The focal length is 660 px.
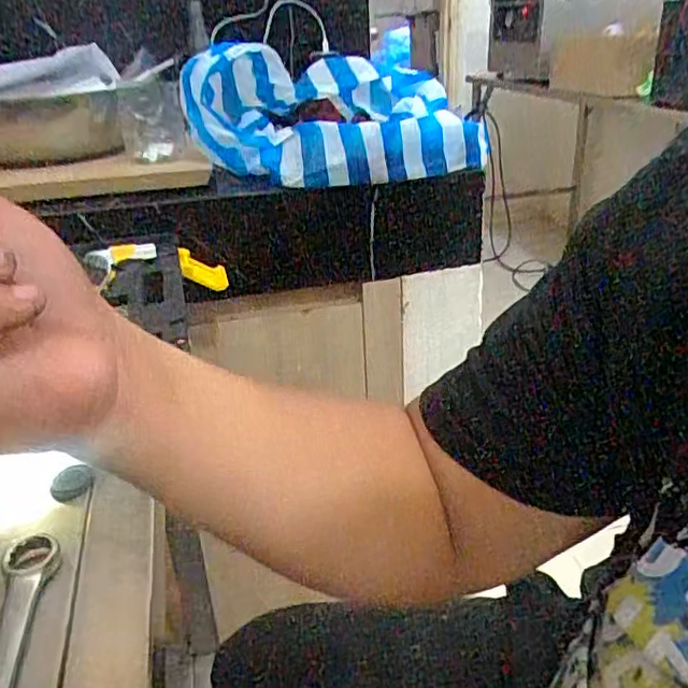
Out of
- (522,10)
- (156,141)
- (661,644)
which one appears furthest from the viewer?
(522,10)

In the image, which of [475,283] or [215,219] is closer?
[215,219]

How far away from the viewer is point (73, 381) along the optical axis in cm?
24.3

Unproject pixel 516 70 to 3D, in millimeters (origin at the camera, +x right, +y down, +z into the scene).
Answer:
(553, -876, 2104)

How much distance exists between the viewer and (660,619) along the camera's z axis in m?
0.29

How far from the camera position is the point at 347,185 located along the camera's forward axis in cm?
77.0

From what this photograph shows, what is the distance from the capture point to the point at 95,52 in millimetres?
859

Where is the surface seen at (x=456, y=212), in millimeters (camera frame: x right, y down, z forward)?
(149, -175, 874)

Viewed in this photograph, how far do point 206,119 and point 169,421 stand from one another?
57.2 centimetres

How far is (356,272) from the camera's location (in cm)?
89.5

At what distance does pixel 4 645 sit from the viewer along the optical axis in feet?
1.01

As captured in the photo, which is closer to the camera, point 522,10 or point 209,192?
point 209,192

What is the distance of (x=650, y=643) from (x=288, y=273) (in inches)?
25.22

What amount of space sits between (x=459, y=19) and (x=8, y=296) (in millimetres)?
2328

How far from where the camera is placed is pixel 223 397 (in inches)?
11.60

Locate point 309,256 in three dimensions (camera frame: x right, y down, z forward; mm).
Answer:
(-45, -112, 844)

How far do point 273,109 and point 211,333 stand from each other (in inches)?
12.03

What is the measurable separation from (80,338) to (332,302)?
60.9cm

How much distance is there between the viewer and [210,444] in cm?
28.6

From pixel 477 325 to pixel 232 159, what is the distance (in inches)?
15.45

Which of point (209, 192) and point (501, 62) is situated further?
point (501, 62)

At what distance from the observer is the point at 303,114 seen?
0.88 meters

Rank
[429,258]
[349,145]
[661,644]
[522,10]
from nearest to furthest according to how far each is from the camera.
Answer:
[661,644] → [349,145] → [429,258] → [522,10]
